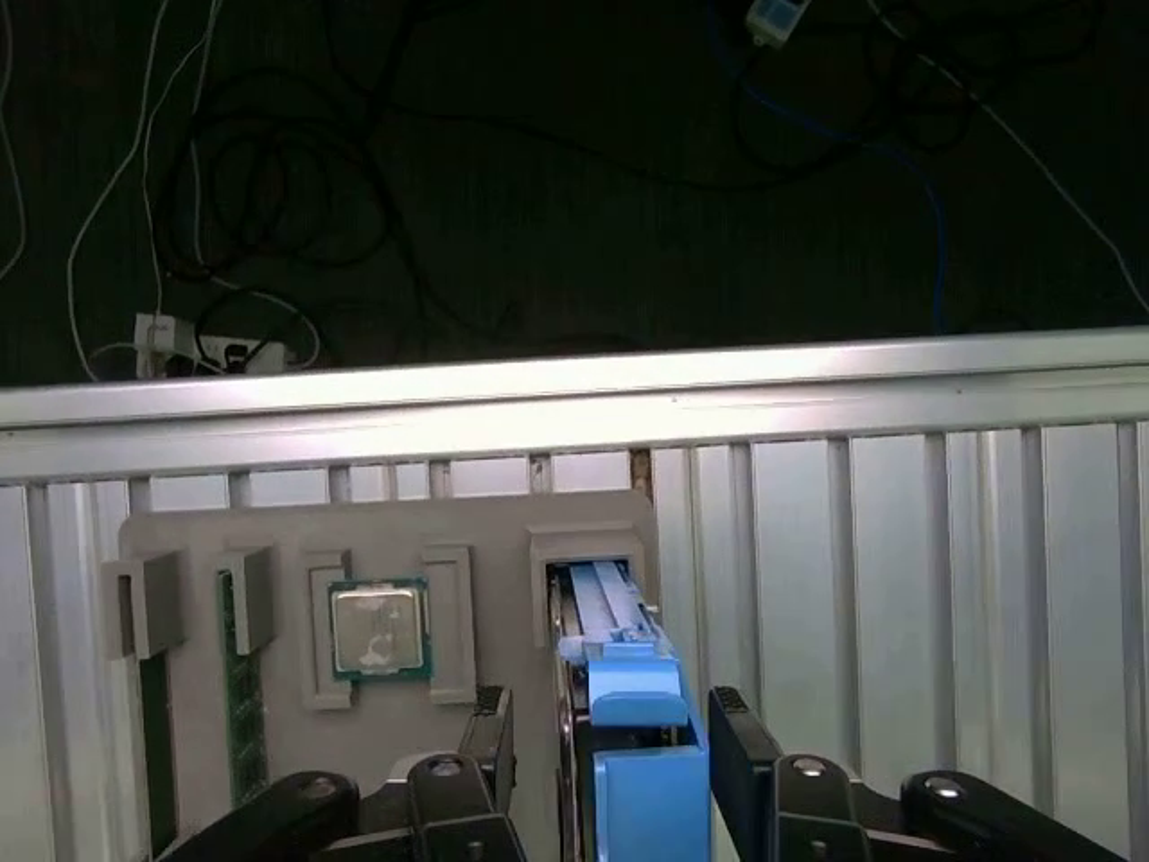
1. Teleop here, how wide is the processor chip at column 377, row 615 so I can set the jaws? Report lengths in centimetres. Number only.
3.5
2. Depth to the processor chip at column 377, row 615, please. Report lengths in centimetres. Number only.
26.3
